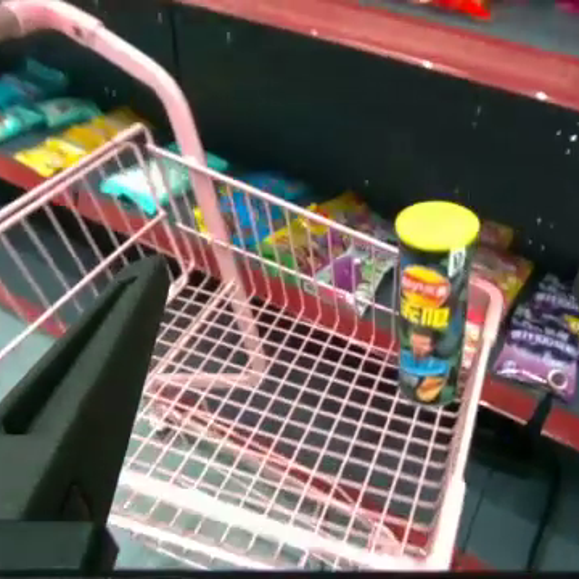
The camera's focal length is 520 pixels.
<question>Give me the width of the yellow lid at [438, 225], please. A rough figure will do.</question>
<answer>7 cm.</answer>
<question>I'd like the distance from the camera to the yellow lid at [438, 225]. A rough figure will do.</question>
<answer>44 cm.</answer>
